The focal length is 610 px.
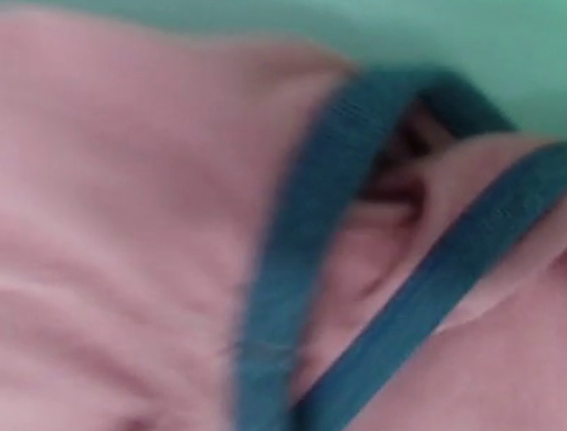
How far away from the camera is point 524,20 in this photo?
0.154m

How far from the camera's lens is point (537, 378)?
16.3cm

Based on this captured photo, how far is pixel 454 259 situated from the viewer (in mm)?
143

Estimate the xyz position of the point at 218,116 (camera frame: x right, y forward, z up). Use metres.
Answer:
(-0.017, 0.159, 0.026)

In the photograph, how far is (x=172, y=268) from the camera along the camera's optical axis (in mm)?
165

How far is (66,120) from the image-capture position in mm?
163

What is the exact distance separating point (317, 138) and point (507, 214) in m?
0.052

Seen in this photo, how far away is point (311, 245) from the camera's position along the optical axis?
0.153 m

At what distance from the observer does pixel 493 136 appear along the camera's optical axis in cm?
15.4

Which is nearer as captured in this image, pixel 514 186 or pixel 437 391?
pixel 514 186

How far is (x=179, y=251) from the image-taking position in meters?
0.165

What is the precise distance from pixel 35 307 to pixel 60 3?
0.091 meters

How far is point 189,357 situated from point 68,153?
0.067 meters

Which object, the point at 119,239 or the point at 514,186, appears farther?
the point at 119,239

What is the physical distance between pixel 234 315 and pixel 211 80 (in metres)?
0.063

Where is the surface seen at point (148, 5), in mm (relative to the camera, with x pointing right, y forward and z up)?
(-37, 159, 59)

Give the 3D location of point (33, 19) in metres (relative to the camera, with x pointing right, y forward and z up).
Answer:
(-0.072, 0.160, 0.058)

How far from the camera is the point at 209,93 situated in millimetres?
159

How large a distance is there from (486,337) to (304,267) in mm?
58

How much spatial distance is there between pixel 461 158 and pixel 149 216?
0.086 metres

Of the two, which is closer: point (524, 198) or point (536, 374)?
point (524, 198)
